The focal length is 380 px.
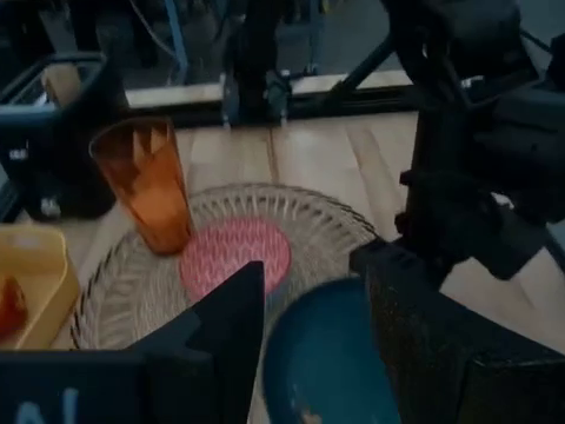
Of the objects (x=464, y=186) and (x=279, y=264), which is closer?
(x=464, y=186)

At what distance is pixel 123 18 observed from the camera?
10.801ft

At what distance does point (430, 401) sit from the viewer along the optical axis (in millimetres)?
70

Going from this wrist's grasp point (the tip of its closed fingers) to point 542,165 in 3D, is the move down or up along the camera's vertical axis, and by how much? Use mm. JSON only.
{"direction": "up", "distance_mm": 48}

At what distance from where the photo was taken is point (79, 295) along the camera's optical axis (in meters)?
0.457

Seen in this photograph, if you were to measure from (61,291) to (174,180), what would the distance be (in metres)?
0.173

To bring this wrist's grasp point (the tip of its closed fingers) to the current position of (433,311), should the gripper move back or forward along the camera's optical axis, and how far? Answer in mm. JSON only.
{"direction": "back", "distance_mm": 36}

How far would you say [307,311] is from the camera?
40.5cm

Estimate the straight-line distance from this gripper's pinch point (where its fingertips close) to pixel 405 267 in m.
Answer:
0.216

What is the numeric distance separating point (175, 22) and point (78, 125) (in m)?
2.831

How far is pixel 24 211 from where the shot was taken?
0.582 m

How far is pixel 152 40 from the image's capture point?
10.949 ft

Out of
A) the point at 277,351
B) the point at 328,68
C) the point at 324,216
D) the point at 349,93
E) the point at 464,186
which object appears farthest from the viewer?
the point at 328,68

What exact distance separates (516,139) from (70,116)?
0.495 metres

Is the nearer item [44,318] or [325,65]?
[44,318]

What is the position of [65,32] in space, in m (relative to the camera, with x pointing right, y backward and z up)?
(-1.895, -3.335, 1.567)

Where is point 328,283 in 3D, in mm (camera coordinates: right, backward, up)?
(51, -414, -77)

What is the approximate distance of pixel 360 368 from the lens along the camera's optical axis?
36.8 centimetres

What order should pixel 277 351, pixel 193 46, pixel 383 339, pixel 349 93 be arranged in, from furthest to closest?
pixel 193 46 > pixel 349 93 > pixel 277 351 > pixel 383 339

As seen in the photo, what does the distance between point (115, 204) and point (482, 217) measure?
50.7cm

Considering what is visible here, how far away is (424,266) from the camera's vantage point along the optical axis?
1.028 feet

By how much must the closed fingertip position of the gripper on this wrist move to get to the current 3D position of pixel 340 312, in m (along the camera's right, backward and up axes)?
(0.051, -0.300, -0.088)

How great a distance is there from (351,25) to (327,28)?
0.748 feet

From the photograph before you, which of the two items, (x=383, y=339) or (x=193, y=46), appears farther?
(x=193, y=46)

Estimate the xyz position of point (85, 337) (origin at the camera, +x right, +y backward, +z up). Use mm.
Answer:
(-216, -416, -137)

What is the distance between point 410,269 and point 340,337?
128 mm

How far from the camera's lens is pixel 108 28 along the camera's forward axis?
3.512 m
